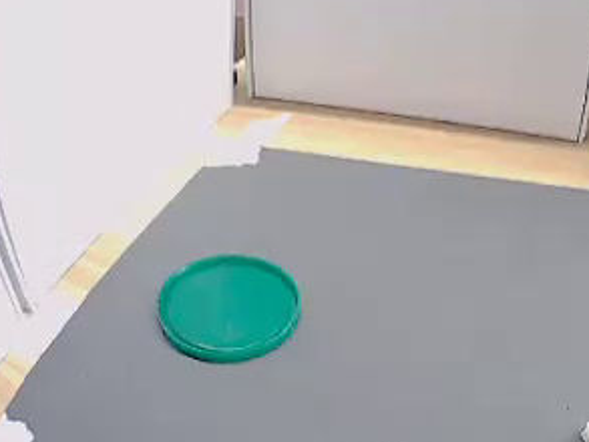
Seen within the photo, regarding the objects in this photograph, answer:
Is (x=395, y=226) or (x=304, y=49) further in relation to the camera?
(x=304, y=49)

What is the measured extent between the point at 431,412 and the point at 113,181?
0.276 meters

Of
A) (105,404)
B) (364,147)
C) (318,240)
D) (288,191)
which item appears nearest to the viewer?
(105,404)

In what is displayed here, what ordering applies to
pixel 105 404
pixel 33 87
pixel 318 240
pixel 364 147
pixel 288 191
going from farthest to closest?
pixel 364 147
pixel 288 191
pixel 318 240
pixel 33 87
pixel 105 404

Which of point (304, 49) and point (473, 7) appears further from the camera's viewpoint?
point (304, 49)

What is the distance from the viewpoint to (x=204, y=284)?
34.3cm

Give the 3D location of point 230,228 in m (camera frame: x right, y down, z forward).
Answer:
(-0.045, 0.006, 0.396)

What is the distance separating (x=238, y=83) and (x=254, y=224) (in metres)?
0.275

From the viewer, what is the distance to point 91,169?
373 millimetres

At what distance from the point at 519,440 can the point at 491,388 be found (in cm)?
3.9

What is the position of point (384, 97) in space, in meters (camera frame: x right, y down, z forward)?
(0.085, -0.117, 0.533)

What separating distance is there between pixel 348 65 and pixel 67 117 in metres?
0.296

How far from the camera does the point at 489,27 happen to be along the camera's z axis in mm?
457

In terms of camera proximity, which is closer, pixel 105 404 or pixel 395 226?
pixel 105 404

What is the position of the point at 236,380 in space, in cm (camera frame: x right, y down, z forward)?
(-3.3, 8.4, 28.0)

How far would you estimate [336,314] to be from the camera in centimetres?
32.1

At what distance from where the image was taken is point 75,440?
236mm

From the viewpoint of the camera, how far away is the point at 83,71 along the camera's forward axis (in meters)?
0.339

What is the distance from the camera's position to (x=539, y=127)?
0.489 metres

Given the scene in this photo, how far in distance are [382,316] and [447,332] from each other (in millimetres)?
38

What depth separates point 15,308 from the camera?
29.6cm

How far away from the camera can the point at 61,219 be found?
0.346 meters
